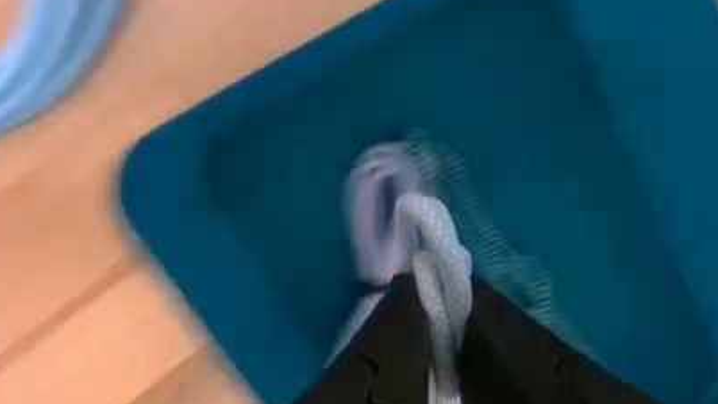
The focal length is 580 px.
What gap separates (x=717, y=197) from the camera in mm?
227

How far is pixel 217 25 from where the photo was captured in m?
0.22

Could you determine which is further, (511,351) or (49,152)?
(49,152)

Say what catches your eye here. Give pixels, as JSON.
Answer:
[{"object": "white braided cable", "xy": [422, 254]}]

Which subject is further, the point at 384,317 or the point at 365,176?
the point at 365,176

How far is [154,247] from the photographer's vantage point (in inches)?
7.32

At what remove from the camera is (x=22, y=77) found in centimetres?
19.6

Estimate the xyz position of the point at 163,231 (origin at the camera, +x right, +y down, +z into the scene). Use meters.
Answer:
(-0.064, 0.010, 0.193)

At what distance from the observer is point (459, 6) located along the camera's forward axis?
22.4 centimetres

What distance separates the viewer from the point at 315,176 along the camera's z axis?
0.759 ft

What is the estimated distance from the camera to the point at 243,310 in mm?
218

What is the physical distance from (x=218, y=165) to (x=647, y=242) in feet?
0.62

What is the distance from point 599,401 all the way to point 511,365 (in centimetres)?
1.1

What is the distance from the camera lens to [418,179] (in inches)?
8.97

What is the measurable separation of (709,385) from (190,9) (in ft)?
0.95

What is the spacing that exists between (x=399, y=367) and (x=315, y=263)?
0.17 m

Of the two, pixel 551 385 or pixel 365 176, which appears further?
pixel 365 176

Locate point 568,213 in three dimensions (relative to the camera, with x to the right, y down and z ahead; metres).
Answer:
(0.092, 0.005, 0.248)
